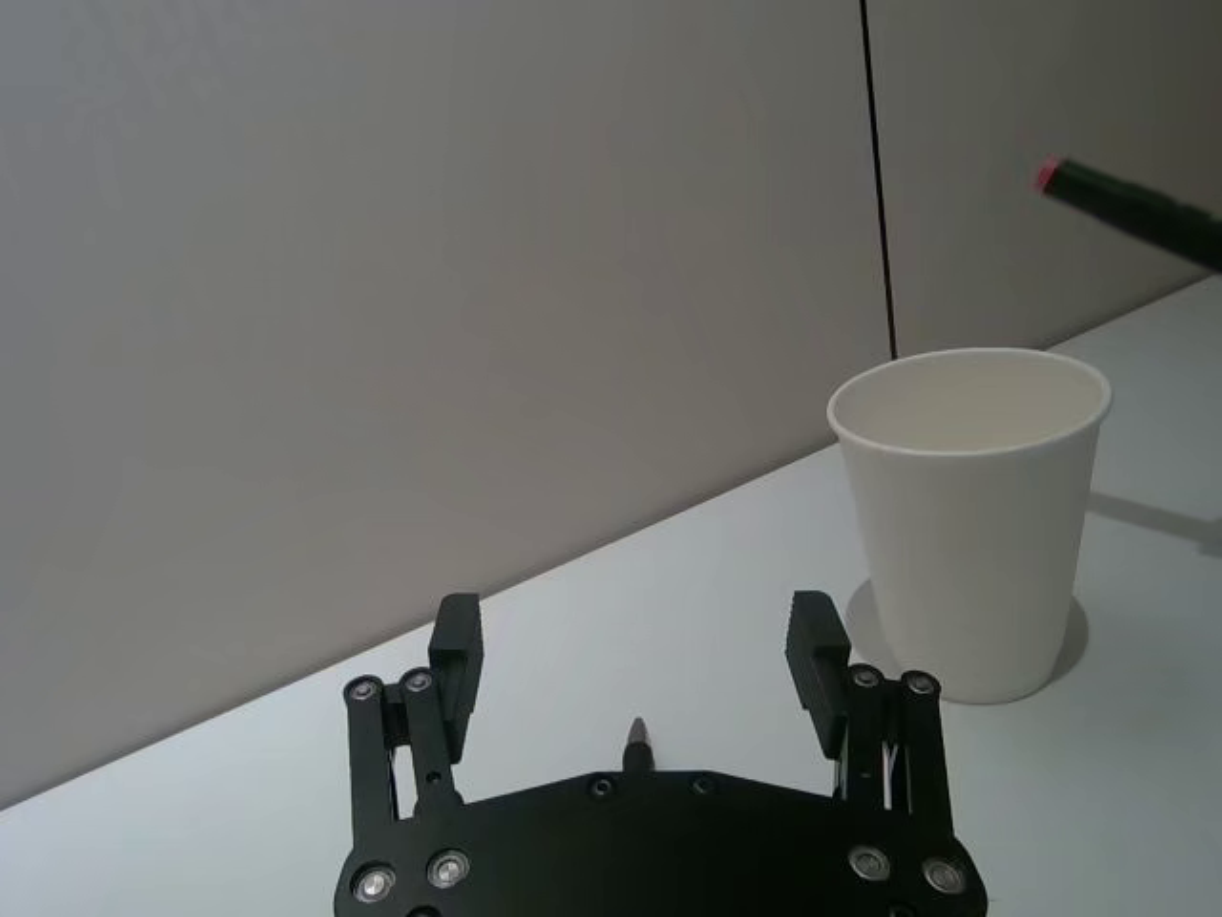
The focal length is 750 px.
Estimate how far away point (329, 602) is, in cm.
40.1
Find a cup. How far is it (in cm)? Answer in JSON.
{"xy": [969, 526], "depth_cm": 23.6}
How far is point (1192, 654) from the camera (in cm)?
27.6
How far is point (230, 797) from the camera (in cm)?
33.4
